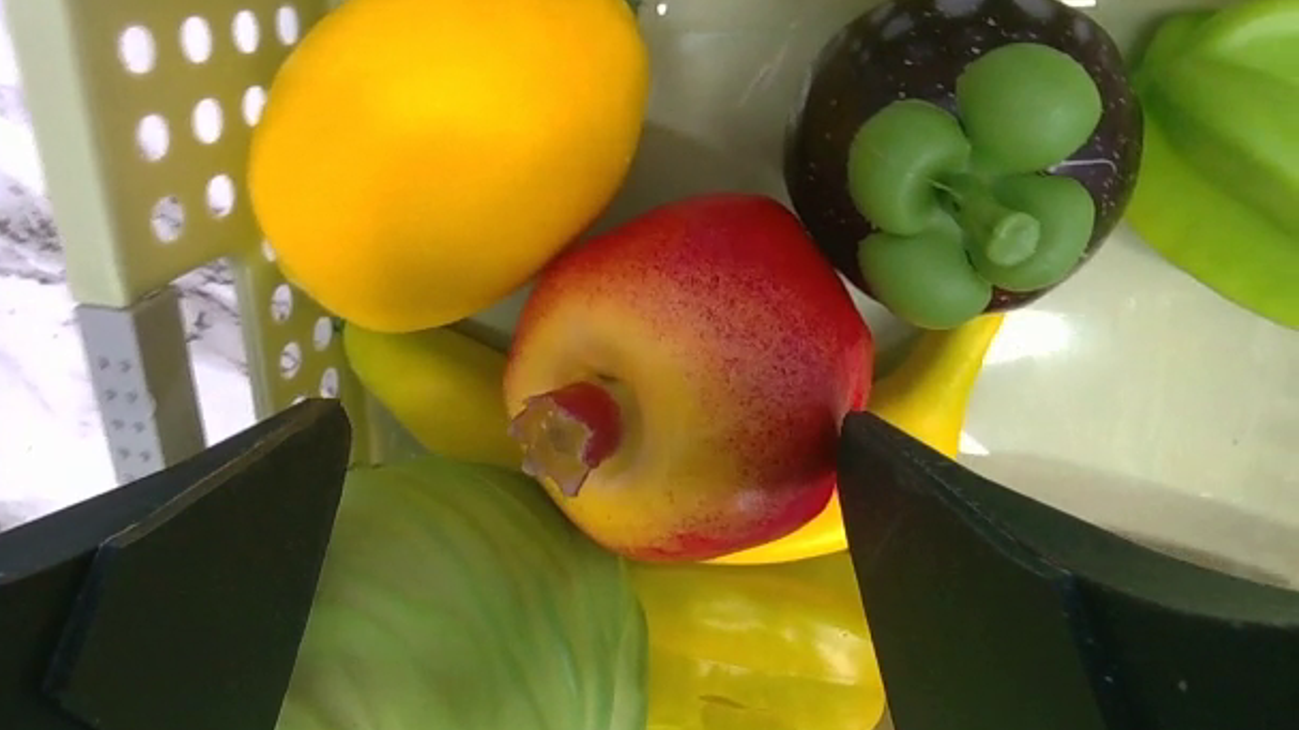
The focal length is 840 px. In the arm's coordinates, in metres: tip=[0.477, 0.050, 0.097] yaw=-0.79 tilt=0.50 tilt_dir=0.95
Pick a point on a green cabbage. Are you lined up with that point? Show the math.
Green cabbage: pixel (465, 681)
Spot straight below the gripper: (584, 432)
Error right in the picture ≈ -0.017 m
Error up in the picture ≈ -0.034 m
Picture right, in the arm's axes = (cos(yaw), sin(yaw)) = (cos(-0.79), sin(-0.79)) = (0.704, -0.710)
Picture up, in the arm's axes = (-sin(yaw), cos(yaw)) = (0.710, 0.704)
Move = error right · picture right + error up · picture up = -0.017 · (0.704, -0.710) + (-0.034) · (0.710, 0.704) = (-0.036, -0.012) m
Goal = tip + move = (0.477, 0.050) + (-0.036, -0.012) = (0.441, 0.038) m
Length of the move = √((-0.036)² + (-0.012)²) = 0.038 m
Lined up (within 0.02 m)? 0.038 ≥ 0.02, so no
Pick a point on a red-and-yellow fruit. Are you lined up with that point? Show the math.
Red-and-yellow fruit: pixel (690, 371)
Spot straight below the gripper: (584, 432)
Error right in the picture ≈ 0.018 m
Error up in the picture ≈ 0.013 m
Picture right, in the arm's axes = (cos(yaw), sin(yaw)) = (cos(-0.79), sin(-0.79)) = (0.704, -0.710)
Picture up, in the arm's axes = (-sin(yaw), cos(yaw)) = (0.710, 0.704)
Move = error right · picture right + error up · picture up = 0.018 · (0.704, -0.710) + 0.013 · (0.710, 0.704) = (0.022, -0.004) m
Goal = tip + move = (0.477, 0.050) + (0.022, -0.004) = (0.499, 0.046) m
Length of the move = √(0.022² + (-0.004)²) = 0.022 m
Lined up (within 0.02 m)? 0.022 ≥ 0.02, so no
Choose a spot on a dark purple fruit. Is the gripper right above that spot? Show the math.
Dark purple fruit: pixel (893, 50)
Spot straight below the gripper: (584, 432)
Error right in the picture ≈ 0.052 m
Error up in the picture ≈ 0.064 m
Picture right, in the arm's axes = (cos(yaw), sin(yaw)) = (cos(-0.79), sin(-0.79)) = (0.704, -0.710)
Picture up, in the arm's axes = (-sin(yaw), cos(yaw)) = (0.710, 0.704)
Move = error right · picture right + error up · picture up = 0.052 · (0.704, -0.710) + 0.064 · (0.710, 0.704) = (0.082, 0.008) m
Goal = tip + move = (0.477, 0.050) + (0.082, 0.008) = (0.559, 0.058) m
Length of the move = √(0.082² + 0.008²) = 0.082 m
Lined up (within 0.02 m)? 0.082 ≥ 0.02, so no
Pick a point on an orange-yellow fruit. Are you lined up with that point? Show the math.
Orange-yellow fruit: pixel (444, 125)
Spot straight below the gripper: (584, 432)
Error right in the picture ≈ -0.026 m
Error up in the picture ≈ 0.051 m
Picture right, in the arm's axes = (cos(yaw), sin(yaw)) = (cos(-0.79), sin(-0.79)) = (0.704, -0.710)
Picture up, in the arm's axes = (-sin(yaw), cos(yaw)) = (0.710, 0.704)
Move = error right · picture right + error up · picture up = -0.026 · (0.704, -0.710) + 0.051 · (0.710, 0.704) = (0.018, 0.054) m
Goal = tip + move = (0.477, 0.050) + (0.018, 0.054) = (0.495, 0.104) m
Length of the move = √(0.018² + 0.054²) = 0.057 m
Lined up (within 0.02 m)? 0.057 ≥ 0.02, so no
